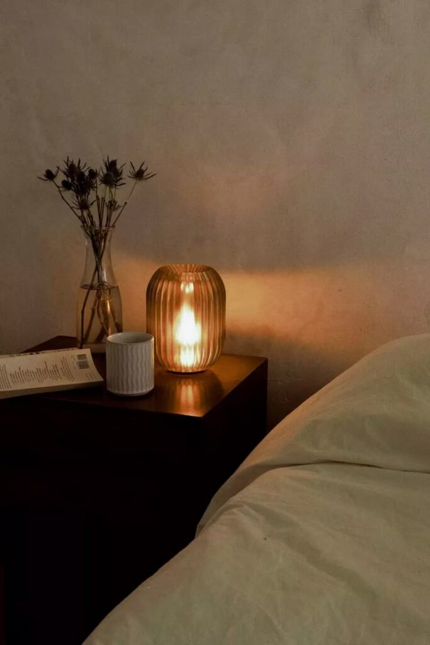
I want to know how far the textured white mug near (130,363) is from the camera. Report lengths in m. 1.824 metres
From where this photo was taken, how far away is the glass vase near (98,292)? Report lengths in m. 1.982 metres
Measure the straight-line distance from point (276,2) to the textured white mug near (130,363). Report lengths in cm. 70.1 centimetres
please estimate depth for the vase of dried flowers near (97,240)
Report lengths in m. 1.959 metres
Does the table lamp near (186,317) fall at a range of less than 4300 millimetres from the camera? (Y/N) Y
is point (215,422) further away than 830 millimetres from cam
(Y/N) Y
